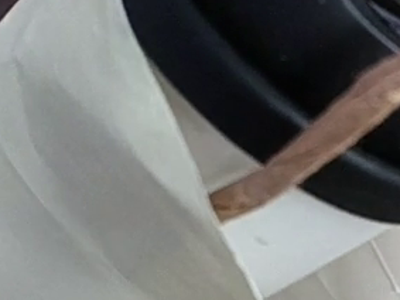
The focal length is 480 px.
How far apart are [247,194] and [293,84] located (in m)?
0.017

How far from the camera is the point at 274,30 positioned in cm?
6.2

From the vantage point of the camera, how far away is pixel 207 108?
0.066 m

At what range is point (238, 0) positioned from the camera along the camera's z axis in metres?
0.065

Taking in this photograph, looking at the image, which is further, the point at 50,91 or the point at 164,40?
the point at 50,91

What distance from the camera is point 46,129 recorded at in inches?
3.68

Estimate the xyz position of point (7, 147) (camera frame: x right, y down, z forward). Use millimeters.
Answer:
(-45, -1, 105)

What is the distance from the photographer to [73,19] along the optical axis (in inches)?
3.08

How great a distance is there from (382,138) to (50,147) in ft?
0.211

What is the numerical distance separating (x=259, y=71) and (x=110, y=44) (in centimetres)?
2.5

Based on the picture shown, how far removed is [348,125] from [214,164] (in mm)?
24

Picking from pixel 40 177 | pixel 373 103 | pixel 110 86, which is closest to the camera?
pixel 373 103

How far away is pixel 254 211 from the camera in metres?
0.071

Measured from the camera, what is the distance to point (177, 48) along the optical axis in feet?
0.216

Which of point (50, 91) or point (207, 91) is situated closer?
point (207, 91)

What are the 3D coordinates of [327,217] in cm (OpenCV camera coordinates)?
(2.0, 1.1, 7.2)

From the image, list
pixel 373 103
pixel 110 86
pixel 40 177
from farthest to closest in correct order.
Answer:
pixel 40 177, pixel 110 86, pixel 373 103

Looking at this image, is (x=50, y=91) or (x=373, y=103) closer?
(x=373, y=103)

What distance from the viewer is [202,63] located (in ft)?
0.210

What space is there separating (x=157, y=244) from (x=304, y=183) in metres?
0.033

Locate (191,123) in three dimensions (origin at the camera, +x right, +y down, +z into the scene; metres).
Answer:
(-0.001, -0.004, 0.071)

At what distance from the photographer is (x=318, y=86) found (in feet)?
0.203
